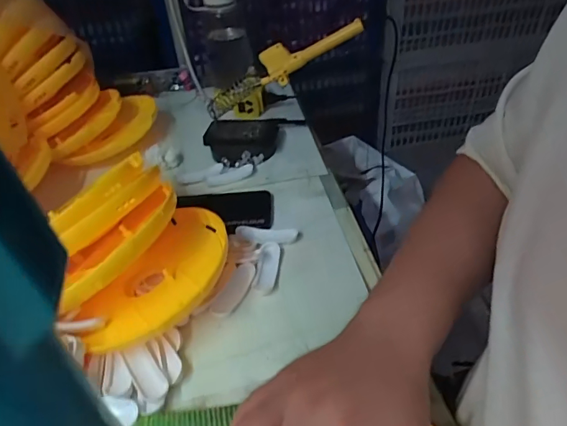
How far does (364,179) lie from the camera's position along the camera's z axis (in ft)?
3.374

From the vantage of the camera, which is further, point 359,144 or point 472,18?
point 472,18

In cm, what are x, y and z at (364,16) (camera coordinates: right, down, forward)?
(27.0, -65.4, 148.9)

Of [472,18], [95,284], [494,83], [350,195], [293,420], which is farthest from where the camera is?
[494,83]

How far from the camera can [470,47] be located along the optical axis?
5.340ft

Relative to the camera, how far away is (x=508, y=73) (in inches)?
67.30

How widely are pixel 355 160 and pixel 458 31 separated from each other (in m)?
0.858

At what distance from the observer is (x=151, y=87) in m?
0.877

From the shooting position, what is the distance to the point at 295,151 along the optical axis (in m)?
0.661

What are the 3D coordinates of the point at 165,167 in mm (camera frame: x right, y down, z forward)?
(-171, -66, 649)

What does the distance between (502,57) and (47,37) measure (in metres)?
1.611

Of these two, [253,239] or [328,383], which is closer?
[328,383]

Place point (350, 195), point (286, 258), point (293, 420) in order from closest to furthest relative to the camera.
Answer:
point (293, 420) < point (286, 258) < point (350, 195)

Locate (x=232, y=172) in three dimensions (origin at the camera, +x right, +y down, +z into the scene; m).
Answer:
(-0.071, -0.057, 0.625)

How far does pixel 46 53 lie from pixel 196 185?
0.921ft

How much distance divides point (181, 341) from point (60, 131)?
41.5cm

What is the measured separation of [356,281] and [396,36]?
1304mm

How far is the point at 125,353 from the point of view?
39.2 centimetres

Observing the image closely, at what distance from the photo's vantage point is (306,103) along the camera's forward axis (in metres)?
1.599

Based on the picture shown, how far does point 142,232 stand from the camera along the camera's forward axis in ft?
1.262

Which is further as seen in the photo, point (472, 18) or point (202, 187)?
point (472, 18)

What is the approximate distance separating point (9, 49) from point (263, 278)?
457 millimetres

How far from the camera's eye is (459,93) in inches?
68.95
